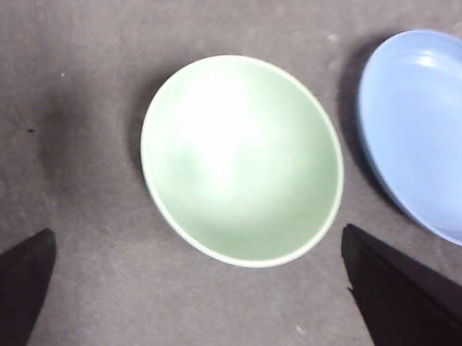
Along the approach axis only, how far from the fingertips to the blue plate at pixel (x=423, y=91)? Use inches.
Around 11.0 in to go.
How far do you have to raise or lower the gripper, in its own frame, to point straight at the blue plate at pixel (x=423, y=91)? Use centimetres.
In the end effector's frame, the vertical correction needed to align with the blue plate at pixel (x=423, y=91) is 2.6 cm down.
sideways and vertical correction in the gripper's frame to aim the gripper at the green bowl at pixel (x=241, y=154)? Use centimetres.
The gripper should go 3.0 cm to the right and 5.0 cm down.
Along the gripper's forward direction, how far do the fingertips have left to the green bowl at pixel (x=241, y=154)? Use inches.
7.3 in from the fingertips.
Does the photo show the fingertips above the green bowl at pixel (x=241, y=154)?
No.
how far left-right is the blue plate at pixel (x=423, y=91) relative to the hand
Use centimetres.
Just about 20.8 cm to the right.
